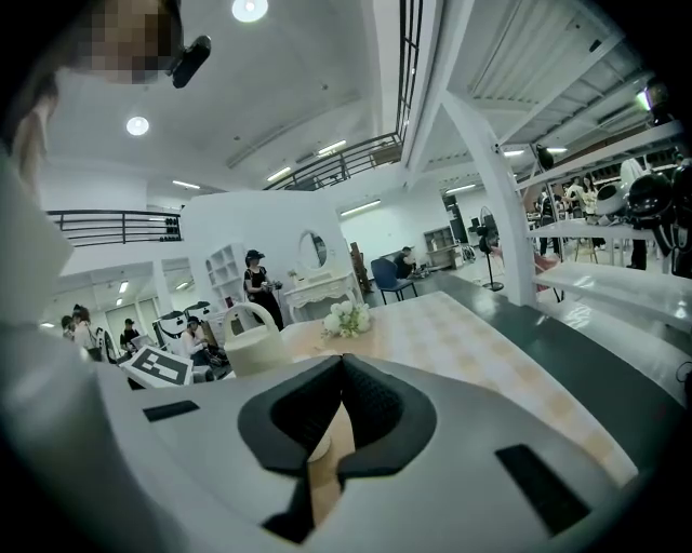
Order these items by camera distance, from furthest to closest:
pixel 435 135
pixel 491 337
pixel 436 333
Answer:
1. pixel 435 135
2. pixel 436 333
3. pixel 491 337

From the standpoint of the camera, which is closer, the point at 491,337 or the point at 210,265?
the point at 491,337

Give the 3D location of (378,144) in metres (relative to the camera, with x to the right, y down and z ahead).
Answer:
(0.839, -3.121, 3.296)

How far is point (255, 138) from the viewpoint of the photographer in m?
3.33

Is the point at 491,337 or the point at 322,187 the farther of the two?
the point at 322,187

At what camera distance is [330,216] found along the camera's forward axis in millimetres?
2397

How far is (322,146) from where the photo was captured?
168.93 inches

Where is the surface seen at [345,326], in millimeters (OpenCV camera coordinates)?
(4, 161, 478)

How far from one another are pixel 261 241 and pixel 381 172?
10.026 ft

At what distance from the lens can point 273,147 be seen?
3842mm

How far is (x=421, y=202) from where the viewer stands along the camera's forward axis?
387.5cm

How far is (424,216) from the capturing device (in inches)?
153.61

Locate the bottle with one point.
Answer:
(256, 348)

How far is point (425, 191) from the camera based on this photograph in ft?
12.54

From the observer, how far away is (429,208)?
152.06 inches

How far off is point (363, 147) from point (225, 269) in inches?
161.50

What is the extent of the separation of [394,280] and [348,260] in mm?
706

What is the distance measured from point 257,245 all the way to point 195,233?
5.116 ft
